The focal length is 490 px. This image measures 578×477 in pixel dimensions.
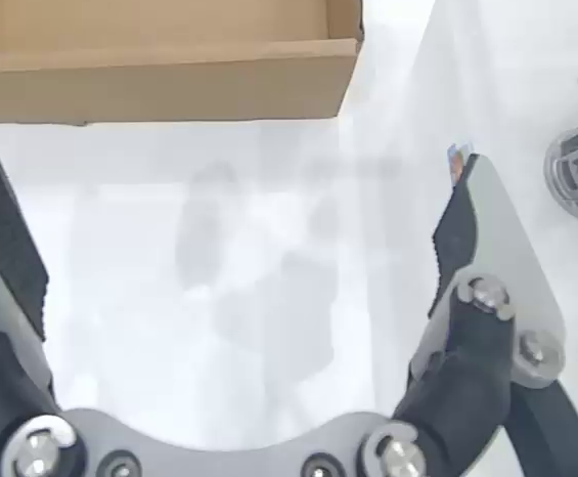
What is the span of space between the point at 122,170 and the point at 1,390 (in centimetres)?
18.1

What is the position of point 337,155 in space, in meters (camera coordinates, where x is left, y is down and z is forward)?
(-0.023, -0.040, 0.243)

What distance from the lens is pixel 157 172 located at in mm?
237

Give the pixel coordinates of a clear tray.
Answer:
(572,3)

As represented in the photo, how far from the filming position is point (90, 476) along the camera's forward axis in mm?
65

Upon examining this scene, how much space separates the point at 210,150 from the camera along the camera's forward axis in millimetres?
239

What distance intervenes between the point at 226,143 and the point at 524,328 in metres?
0.172

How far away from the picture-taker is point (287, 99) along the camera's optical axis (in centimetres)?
21.6

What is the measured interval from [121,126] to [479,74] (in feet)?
0.544

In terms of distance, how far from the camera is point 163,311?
230 millimetres

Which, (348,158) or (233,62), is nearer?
(233,62)

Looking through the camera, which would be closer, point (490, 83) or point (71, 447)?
point (71, 447)

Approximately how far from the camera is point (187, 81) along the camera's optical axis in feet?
0.635

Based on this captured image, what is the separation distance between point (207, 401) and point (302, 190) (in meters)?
0.103

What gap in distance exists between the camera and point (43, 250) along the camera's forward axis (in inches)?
9.08

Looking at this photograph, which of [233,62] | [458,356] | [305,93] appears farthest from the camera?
[305,93]

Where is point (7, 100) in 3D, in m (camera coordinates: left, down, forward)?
(0.126, -0.060, 0.197)

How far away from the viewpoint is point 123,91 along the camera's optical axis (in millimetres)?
198
